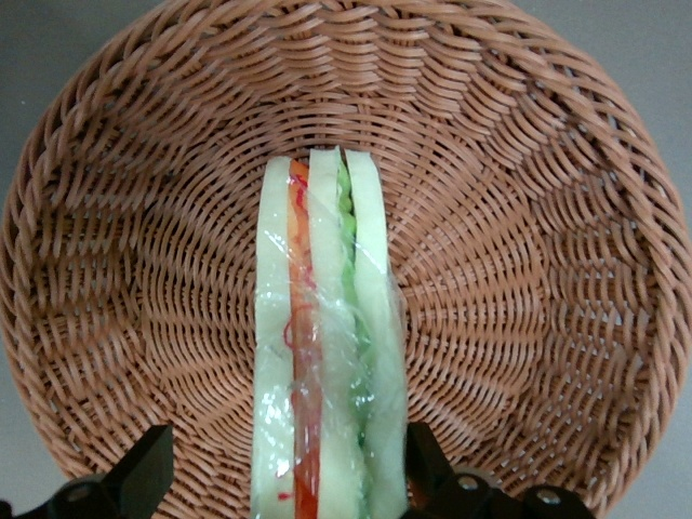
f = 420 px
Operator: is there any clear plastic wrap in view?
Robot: Yes, there's clear plastic wrap in view.
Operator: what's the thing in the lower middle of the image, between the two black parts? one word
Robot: Sandwich
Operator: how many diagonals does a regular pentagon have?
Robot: Five diagonals
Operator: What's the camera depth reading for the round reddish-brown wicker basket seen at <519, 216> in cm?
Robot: 20.2 centimetres
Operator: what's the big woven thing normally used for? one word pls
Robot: Storage
